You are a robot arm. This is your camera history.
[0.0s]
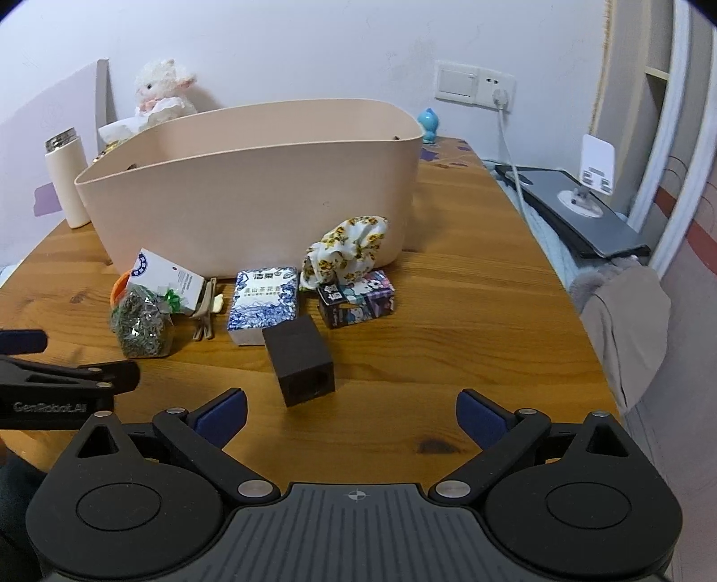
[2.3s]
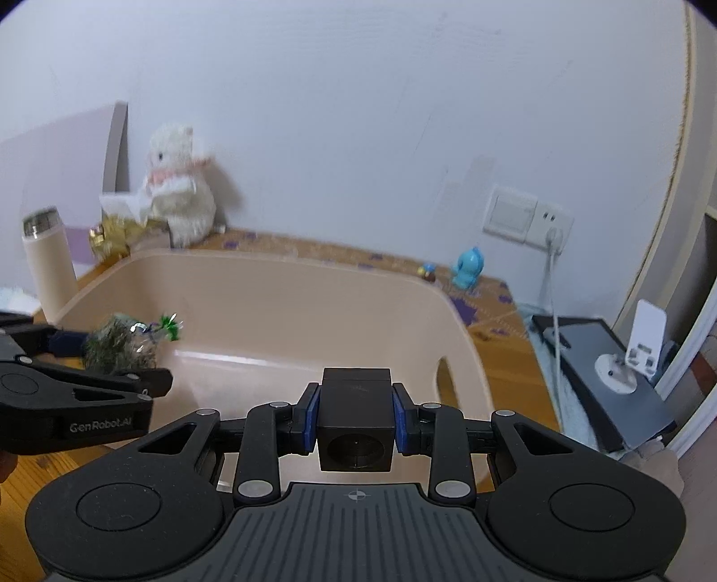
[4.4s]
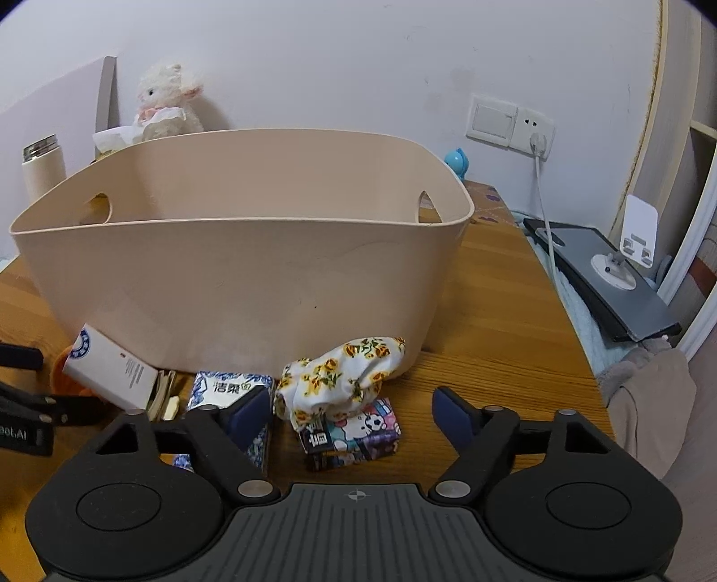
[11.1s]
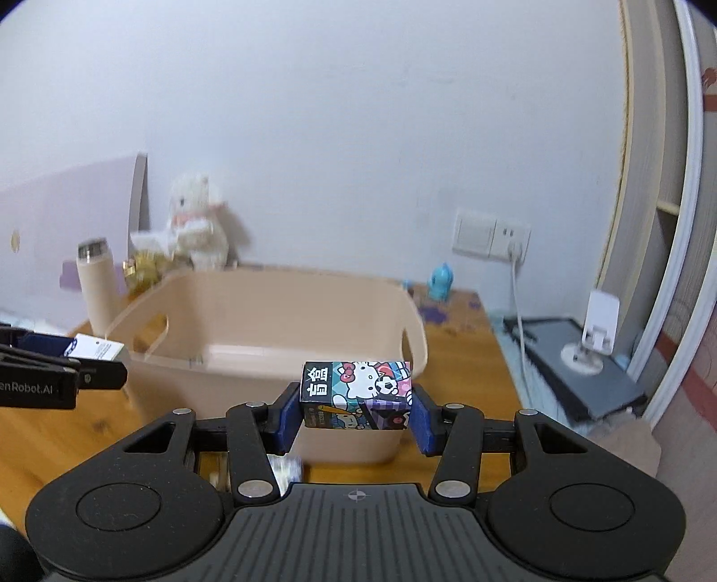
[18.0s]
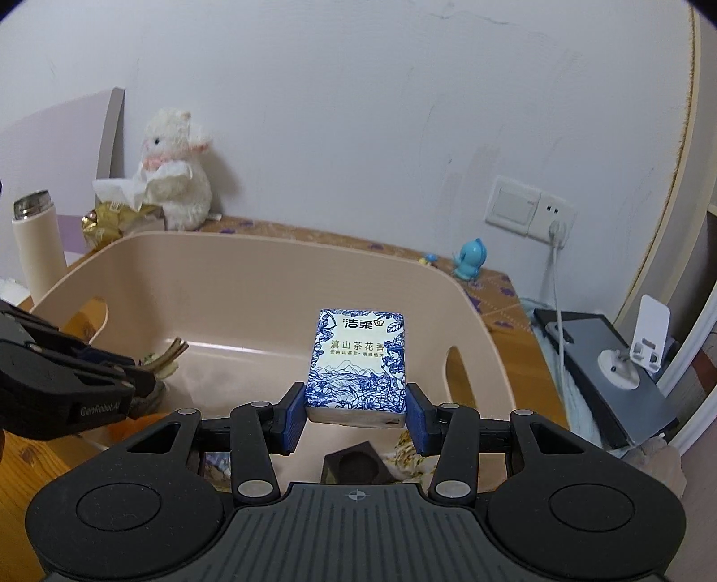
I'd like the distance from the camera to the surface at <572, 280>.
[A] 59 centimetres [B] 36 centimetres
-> [A]
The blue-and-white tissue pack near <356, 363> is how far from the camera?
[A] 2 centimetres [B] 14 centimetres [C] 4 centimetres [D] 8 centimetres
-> [B]
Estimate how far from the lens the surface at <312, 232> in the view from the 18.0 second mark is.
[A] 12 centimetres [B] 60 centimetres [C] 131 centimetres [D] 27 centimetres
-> [B]
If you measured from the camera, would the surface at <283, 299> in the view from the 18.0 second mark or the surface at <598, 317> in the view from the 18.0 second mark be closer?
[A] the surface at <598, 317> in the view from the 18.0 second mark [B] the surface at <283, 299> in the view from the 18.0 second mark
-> [B]
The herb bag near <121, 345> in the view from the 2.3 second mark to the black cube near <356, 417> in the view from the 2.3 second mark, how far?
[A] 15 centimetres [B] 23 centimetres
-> [A]
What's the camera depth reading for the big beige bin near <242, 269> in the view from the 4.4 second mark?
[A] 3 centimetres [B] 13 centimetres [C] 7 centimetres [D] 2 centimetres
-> [B]
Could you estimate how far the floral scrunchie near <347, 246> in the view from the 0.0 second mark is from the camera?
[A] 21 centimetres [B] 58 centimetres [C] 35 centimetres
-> [A]
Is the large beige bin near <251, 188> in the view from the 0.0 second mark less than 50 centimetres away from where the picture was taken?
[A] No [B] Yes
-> [B]
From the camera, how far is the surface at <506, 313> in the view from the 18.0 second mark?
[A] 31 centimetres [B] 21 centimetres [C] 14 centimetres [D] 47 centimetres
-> [D]
